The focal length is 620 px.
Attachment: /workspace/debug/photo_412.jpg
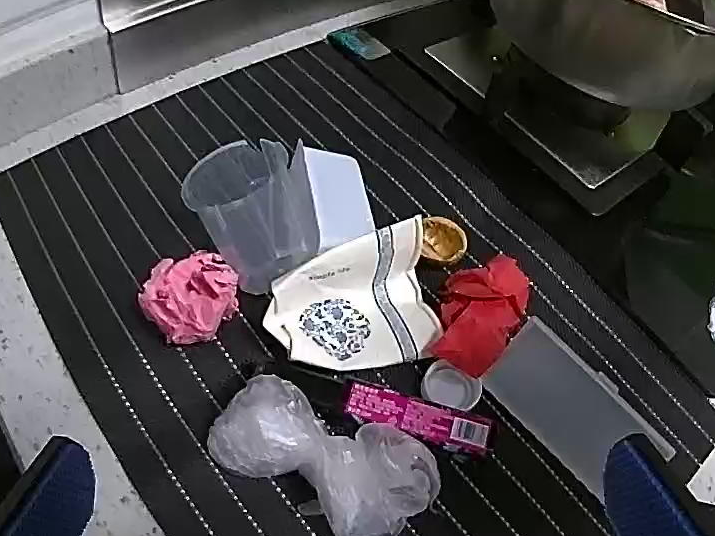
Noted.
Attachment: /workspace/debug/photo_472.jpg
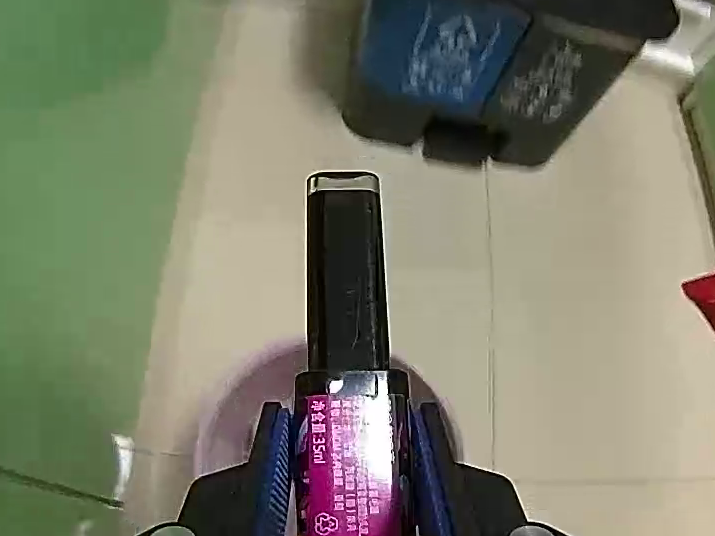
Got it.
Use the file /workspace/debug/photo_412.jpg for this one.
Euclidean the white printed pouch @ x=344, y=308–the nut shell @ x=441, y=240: 8.6 centimetres
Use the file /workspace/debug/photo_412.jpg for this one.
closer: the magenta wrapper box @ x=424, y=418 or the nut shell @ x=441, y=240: The magenta wrapper box
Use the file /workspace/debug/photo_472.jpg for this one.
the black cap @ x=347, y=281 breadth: 1.5 centimetres
